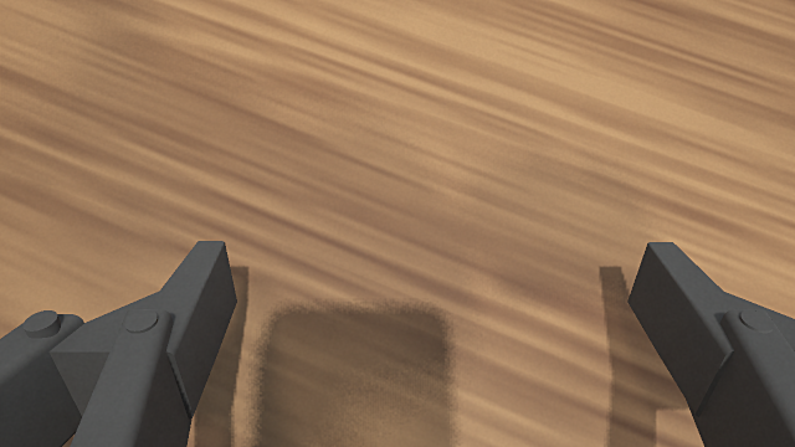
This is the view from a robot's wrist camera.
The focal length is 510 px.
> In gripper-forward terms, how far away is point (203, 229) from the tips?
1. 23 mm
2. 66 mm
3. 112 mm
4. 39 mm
1.
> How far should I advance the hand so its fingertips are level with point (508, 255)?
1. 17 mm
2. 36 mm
1.
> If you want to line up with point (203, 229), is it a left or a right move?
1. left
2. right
1.
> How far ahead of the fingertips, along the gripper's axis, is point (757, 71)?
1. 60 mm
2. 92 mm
1.
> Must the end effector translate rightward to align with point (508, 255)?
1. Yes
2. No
1.
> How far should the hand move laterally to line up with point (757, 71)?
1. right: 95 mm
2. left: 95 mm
1.
